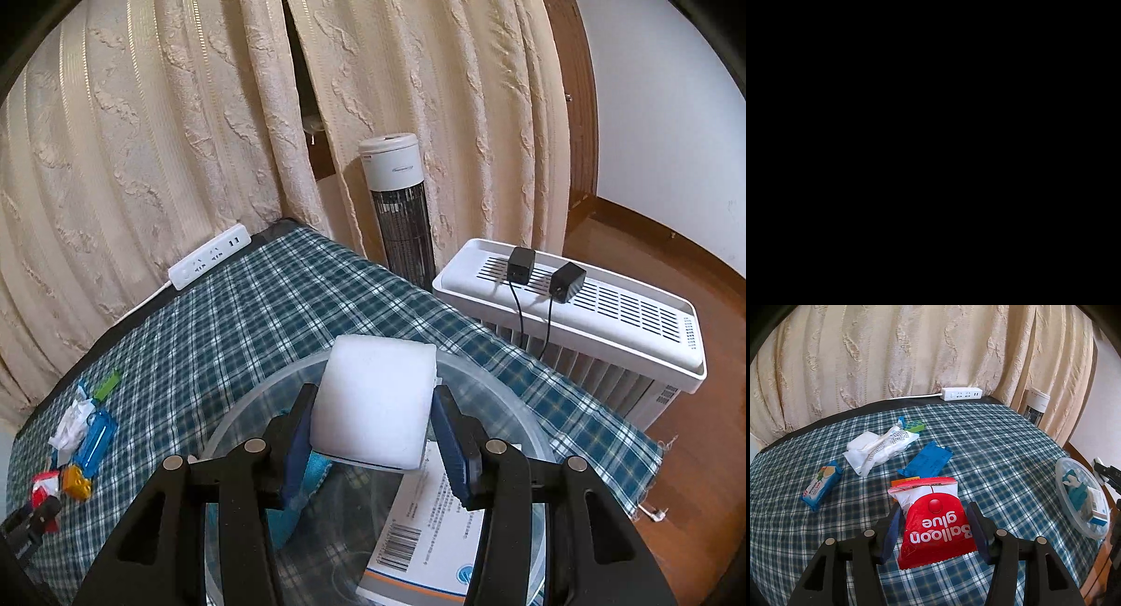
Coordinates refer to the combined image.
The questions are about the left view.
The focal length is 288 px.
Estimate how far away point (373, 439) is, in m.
0.099
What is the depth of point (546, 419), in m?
0.159
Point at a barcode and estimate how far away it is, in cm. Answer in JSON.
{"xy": [400, 546], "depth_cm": 11.0}
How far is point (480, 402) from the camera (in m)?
0.173
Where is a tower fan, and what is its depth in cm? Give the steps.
Pixel: (402, 210)
Opposite edges: (376, 218), (428, 209)
Span in pixels = sqrt((428 - 376)^2 + (218 - 209)^2) = 53 px
Real span: about 11.2 cm
Distance = focal length * real span / span in pixels = 288 * 11.2 / 53 = 60.9 cm
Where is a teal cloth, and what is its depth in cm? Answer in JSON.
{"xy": [317, 471], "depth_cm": 16.4}
